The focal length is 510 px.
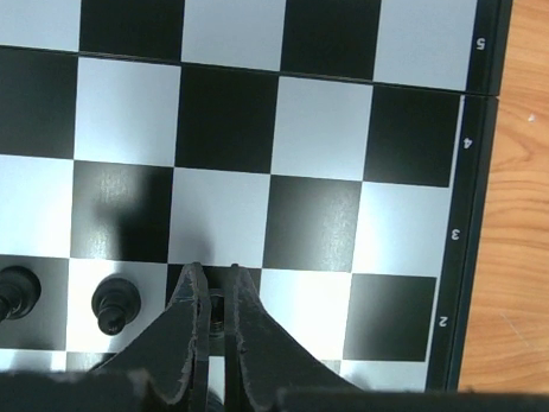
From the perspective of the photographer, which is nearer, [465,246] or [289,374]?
[289,374]

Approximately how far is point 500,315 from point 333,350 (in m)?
0.076

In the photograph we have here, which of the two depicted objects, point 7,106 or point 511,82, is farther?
point 511,82

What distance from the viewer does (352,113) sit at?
173mm

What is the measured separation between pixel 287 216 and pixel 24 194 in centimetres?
8.5

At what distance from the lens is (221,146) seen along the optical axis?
165mm

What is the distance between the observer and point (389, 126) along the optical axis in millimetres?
177

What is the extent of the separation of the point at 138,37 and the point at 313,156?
67 mm

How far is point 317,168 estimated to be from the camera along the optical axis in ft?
0.568

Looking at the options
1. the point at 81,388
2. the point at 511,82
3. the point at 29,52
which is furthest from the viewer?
the point at 511,82

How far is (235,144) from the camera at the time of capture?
0.546 feet

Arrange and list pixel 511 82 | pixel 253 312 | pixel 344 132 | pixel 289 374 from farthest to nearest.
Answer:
pixel 511 82
pixel 344 132
pixel 253 312
pixel 289 374

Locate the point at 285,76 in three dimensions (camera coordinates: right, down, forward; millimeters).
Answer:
(3, -42, 167)

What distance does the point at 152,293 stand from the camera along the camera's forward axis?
166 millimetres

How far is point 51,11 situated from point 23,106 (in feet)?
0.098

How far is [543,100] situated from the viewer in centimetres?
20.6

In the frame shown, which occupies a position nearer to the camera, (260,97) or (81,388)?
(81,388)

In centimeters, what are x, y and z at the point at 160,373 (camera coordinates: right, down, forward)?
(-1.7, 2.5, 7.4)

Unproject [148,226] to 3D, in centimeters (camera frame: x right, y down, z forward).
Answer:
(-4.1, 0.7, 16.3)

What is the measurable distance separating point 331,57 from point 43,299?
0.122 m

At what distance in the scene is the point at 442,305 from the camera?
0.189 m

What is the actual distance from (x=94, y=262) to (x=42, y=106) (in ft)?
0.170

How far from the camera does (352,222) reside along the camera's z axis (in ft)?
0.583
